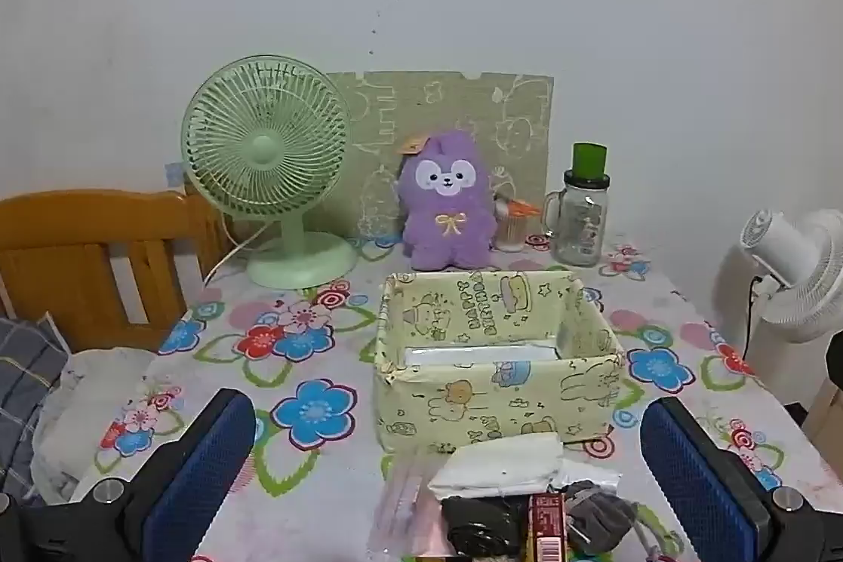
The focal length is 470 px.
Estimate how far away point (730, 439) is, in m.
0.363
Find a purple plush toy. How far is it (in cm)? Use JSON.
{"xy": [442, 184], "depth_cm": 68.4}
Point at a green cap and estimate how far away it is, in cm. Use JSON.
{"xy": [589, 156], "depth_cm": 64.9}
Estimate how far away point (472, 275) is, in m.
0.466
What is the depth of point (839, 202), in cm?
86.8
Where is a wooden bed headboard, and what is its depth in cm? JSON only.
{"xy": [48, 241], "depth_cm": 70.3}
